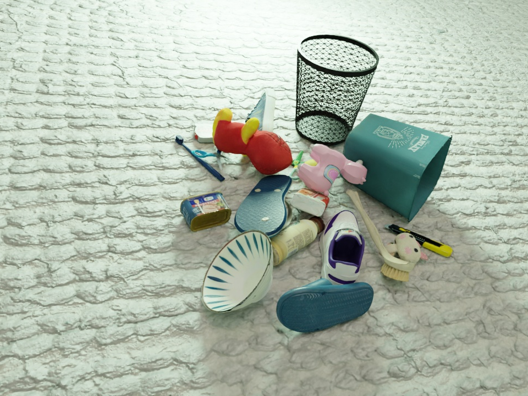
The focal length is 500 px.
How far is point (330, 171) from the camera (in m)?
1.181
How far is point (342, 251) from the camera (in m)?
1.051
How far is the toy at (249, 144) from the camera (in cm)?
125.5
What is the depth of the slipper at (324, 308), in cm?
98.4
